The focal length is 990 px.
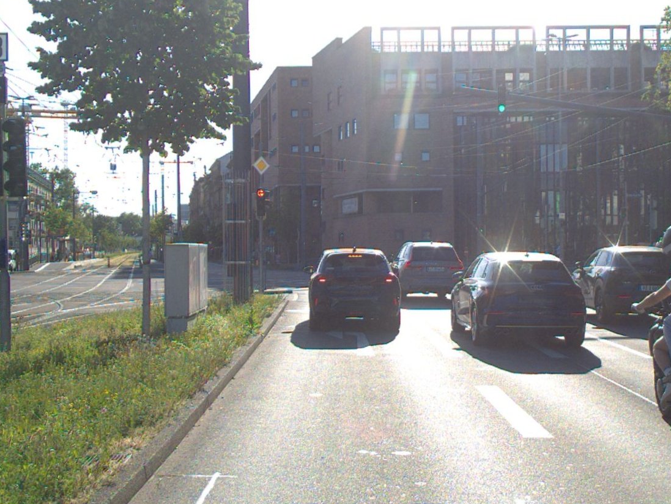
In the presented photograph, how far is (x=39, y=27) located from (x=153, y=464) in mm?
7916

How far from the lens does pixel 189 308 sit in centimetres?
1550

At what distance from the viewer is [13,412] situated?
8.04 meters

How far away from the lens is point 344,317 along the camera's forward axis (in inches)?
730

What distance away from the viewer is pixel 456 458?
7.17 metres

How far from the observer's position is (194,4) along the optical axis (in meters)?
12.9

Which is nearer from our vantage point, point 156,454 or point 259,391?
point 156,454

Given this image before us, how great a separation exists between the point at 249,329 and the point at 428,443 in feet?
29.5

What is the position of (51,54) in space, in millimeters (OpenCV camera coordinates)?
(-3780, -2508, 13420)

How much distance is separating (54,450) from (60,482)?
725 millimetres

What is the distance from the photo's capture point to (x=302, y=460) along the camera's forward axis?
7200 millimetres

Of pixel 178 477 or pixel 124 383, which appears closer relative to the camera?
pixel 178 477

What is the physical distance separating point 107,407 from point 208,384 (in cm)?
176

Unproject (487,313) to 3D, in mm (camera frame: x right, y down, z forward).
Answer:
(2298, 894, 14845)

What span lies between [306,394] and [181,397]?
169 centimetres

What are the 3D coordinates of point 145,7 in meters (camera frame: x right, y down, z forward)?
(-2.36, -2.90, 12.45)

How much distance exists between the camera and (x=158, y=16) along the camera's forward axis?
1286cm

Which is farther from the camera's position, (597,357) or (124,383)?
(597,357)

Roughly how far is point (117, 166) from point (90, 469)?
46697 millimetres

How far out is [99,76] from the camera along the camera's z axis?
43.1 feet

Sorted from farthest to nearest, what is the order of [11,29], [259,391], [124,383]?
[11,29] → [259,391] → [124,383]

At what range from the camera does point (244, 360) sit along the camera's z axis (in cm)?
1261

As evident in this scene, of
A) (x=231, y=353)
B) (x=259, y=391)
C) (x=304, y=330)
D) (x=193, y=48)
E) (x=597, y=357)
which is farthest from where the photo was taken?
(x=304, y=330)
